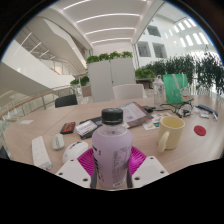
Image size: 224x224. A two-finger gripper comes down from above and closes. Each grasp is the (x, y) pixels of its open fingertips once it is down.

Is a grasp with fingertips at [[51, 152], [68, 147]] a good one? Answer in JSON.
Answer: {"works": false, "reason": "slips"}

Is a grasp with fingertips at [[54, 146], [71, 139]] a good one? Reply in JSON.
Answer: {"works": false, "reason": "finger_hits_object"}

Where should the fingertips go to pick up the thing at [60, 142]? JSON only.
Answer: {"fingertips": [[51, 145], [67, 141]]}

